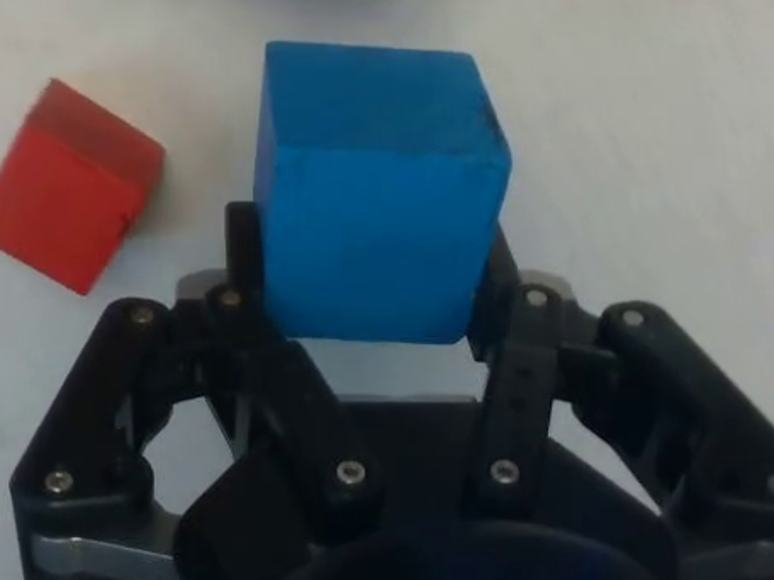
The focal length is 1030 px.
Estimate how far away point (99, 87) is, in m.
0.388
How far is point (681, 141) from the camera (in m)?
0.388
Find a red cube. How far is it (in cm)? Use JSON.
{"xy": [80, 172], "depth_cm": 35.5}
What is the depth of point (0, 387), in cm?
46.8
